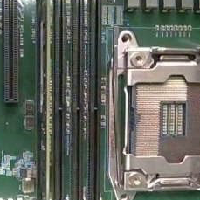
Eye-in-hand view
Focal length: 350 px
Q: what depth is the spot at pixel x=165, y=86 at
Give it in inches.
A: 8.3 in.
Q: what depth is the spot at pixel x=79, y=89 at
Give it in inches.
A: 7.9 in.
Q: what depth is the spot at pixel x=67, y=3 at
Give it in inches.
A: 7.8 in.
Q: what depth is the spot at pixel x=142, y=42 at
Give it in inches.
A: 8.3 in.
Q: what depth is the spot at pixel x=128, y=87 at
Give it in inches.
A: 8.1 in.
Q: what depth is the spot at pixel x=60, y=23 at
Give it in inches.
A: 7.7 in.
